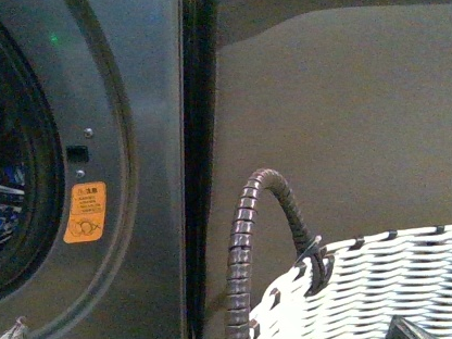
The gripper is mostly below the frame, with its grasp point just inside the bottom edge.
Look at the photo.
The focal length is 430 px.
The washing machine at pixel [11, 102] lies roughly 310 millimetres from the fingertips.
